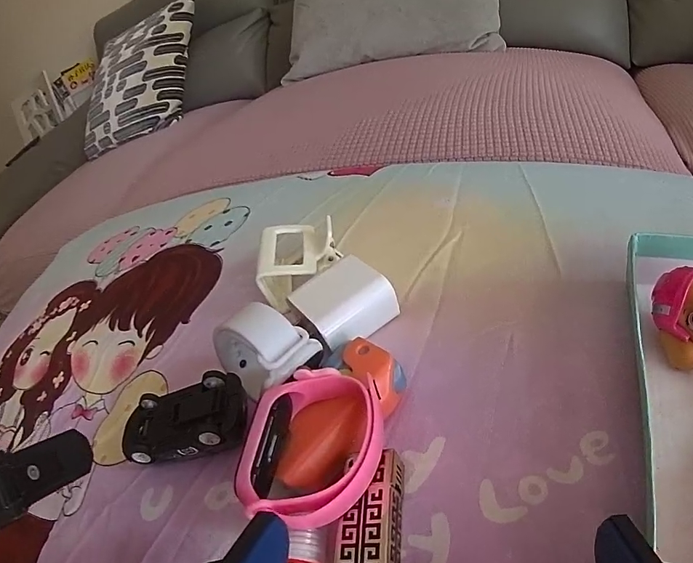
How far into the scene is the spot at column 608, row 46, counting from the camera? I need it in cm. In this image, the depth of the spot at column 608, row 46 is roughly 68.0 centimetres.
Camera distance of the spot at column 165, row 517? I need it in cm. In this image, the depth of the spot at column 165, row 517 is roughly 18.0 centimetres.
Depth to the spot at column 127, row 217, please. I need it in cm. Looking through the camera, the spot at column 127, row 217 is about 51.7 centimetres away.
